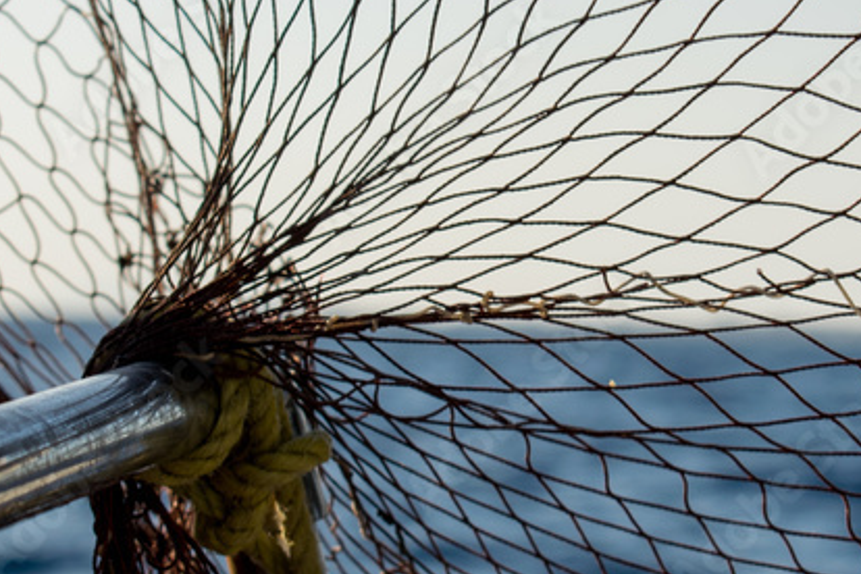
The camera is separated from the rope knot at (244, 468) by 64.2 cm.
The real-world width of the rope knot at (244, 468) is close to 3.6 cm.
